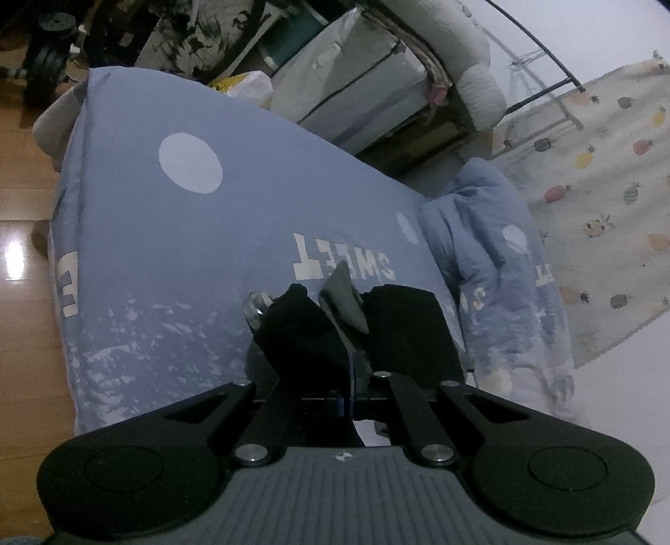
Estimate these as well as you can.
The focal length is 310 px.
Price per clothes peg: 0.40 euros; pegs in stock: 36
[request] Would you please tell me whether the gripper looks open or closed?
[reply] It looks closed.
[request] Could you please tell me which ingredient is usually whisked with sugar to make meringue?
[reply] Egg whites
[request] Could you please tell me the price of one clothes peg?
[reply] 0.40 euros
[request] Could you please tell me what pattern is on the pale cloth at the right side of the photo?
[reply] It has a print of small, colourful fruits such as pineapples.
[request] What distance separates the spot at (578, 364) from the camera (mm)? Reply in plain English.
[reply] Looks like 1011 mm.
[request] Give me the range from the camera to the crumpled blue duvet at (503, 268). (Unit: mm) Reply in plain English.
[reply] I'd say 721 mm.
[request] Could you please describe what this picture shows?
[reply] A gripper's camera looks over a bed with a blue sheet and crumpled blue bedding, with dark fabric near the jaws, a wooden floor to the left and a fruit-patterned cloth on the right.
